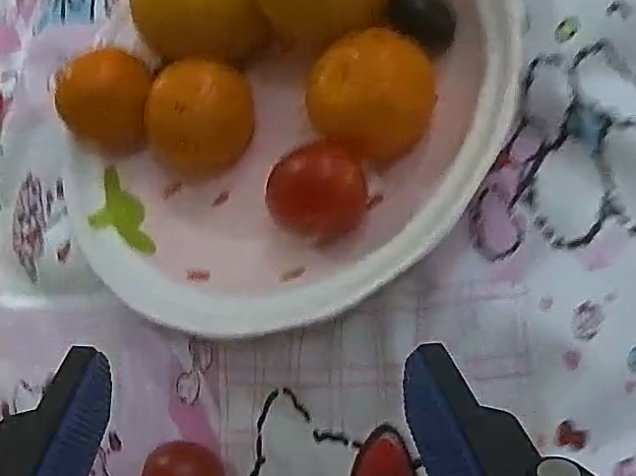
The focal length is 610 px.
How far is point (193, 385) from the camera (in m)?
0.231
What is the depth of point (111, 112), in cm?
24.1
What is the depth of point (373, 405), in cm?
18.4
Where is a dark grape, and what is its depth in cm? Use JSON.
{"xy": [420, 15], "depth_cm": 19.6}
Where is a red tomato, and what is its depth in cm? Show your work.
Position in the image: (317, 190)
Endpoints: (274, 166), (365, 218)
Size in the image = √((365 - 274)² + (218 - 166)²) = 105 px
Actual size ≈ 3.4 cm
Depth = focal length · actual size / size in the image = 610 · 3.4 / 105 = 19.8 cm
